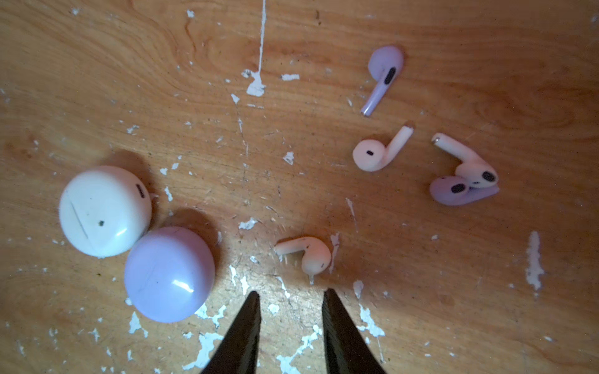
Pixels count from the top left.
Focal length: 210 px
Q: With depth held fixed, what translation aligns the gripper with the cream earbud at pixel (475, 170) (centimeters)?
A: Translate 8.8 centimetres to the right and 4.7 centimetres up.
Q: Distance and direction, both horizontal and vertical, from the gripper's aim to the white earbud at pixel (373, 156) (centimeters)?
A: 4.2 centimetres to the right and 5.1 centimetres up, then it's aligned.
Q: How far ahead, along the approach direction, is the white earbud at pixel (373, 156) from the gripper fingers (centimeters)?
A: About 3.7 centimetres along the axis.
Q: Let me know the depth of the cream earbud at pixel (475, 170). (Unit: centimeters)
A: 9.9 centimetres.
